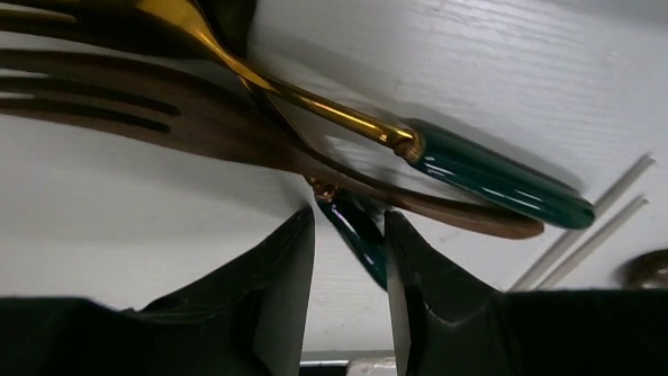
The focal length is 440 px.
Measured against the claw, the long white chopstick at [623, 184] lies right.
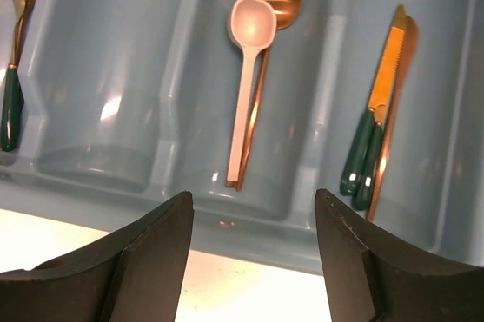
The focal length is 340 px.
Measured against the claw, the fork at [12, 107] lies left.
